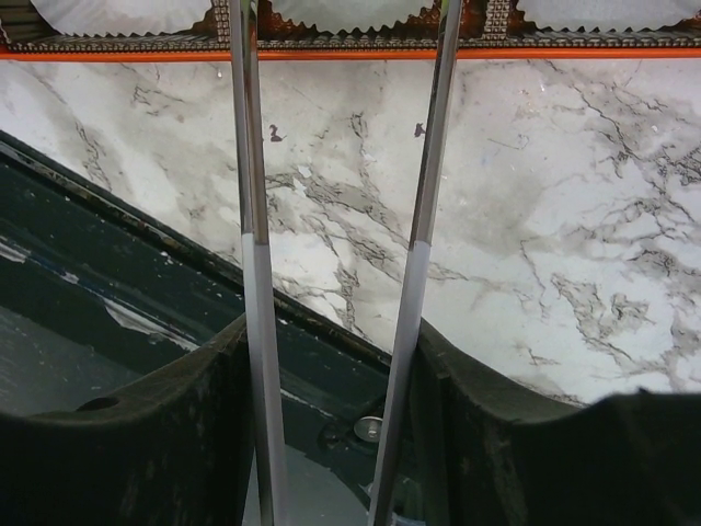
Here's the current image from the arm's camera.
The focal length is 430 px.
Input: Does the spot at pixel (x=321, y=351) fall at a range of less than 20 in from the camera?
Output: Yes
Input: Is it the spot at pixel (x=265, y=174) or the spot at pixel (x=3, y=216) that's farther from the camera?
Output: The spot at pixel (x=3, y=216)
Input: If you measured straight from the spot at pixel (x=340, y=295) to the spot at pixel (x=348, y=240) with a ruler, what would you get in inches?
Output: 1.7 in
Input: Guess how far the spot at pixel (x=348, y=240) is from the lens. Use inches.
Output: 10.5 in
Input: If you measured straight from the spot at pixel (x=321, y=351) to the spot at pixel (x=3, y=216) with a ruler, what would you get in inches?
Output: 9.3 in
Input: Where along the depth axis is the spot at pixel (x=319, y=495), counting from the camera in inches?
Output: 16.1 in
